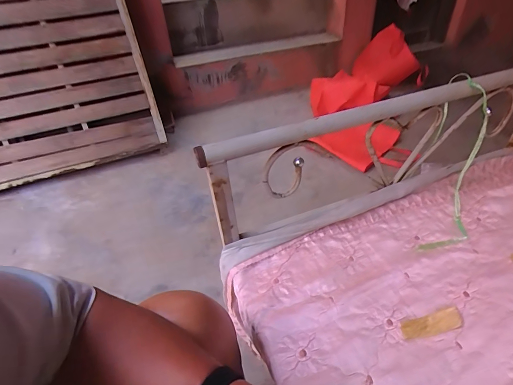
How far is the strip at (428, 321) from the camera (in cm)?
51.1
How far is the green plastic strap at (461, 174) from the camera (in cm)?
65.8
